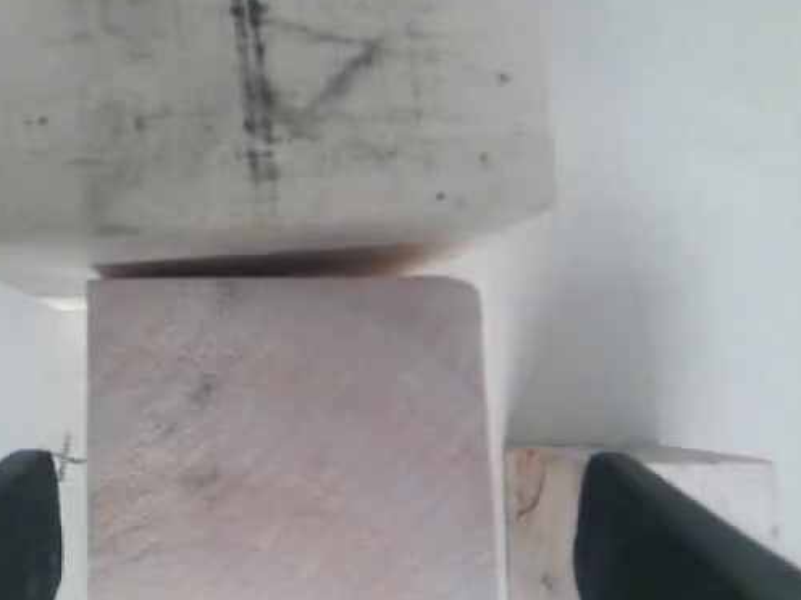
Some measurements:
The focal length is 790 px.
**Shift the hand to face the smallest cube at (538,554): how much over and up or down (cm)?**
4.6 cm right, 3.6 cm down.

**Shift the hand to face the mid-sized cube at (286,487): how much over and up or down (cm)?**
0.4 cm left, 0.8 cm up.

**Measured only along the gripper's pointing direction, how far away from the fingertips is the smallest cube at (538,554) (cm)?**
3.3 cm.

